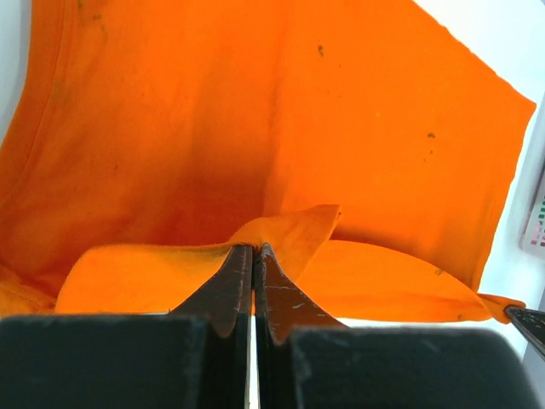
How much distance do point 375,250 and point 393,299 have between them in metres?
0.071

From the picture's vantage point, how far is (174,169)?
280 millimetres

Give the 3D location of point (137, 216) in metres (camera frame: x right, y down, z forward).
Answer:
(-0.102, 0.009, 0.271)

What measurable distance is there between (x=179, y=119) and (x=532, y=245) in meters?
0.598

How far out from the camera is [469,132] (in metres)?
0.490

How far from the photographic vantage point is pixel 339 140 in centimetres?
36.9

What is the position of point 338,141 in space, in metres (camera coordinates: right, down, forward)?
(0.065, -0.062, 0.370)

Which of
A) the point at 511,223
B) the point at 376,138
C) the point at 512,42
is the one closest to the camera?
the point at 376,138

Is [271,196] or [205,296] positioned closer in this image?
[205,296]

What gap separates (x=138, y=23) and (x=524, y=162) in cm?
59.4

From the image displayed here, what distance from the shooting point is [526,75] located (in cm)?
55.0

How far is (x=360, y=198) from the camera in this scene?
39.9 cm

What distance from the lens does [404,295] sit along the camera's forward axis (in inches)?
16.86

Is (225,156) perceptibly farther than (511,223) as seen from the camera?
No

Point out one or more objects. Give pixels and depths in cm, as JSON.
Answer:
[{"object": "cloth", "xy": [286, 136], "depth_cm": 33.4}]

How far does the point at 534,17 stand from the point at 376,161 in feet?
1.194

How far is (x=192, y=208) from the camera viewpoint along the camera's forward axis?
0.966 feet

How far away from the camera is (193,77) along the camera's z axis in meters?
0.276
